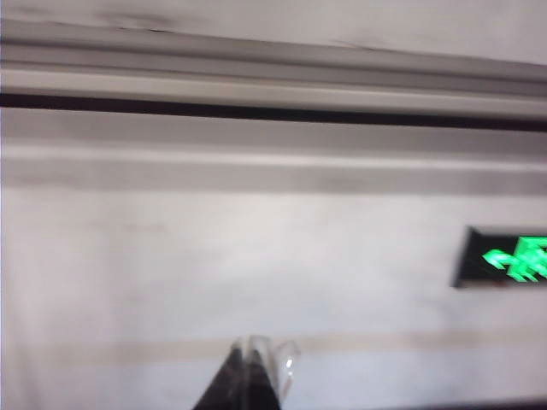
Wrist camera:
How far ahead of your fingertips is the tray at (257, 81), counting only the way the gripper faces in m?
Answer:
Around 0.296 m
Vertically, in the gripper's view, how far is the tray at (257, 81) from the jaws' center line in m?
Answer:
Up: 0.008 m
